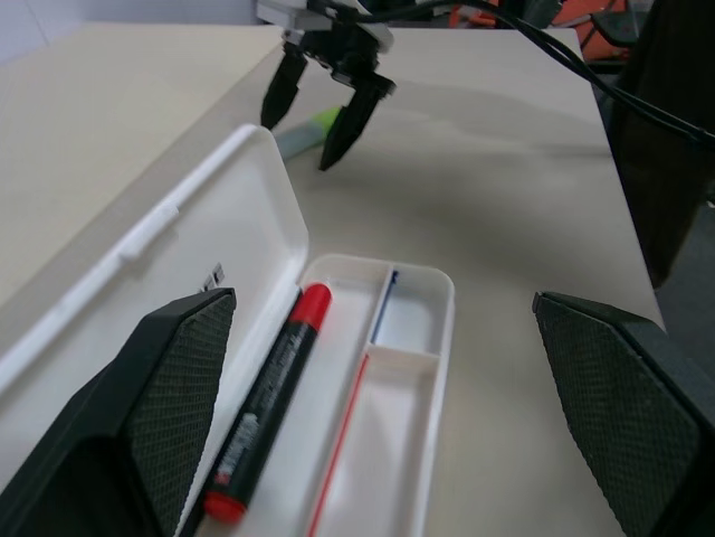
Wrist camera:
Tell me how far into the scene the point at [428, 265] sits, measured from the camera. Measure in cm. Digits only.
28.0

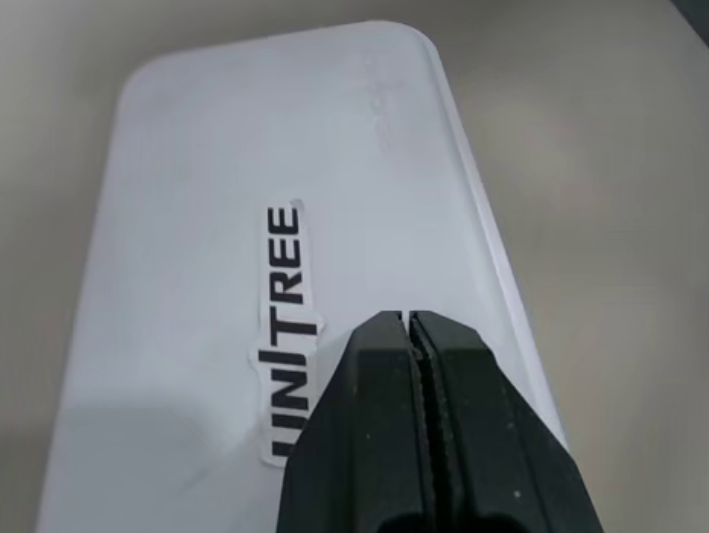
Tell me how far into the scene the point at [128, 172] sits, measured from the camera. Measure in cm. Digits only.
13.2

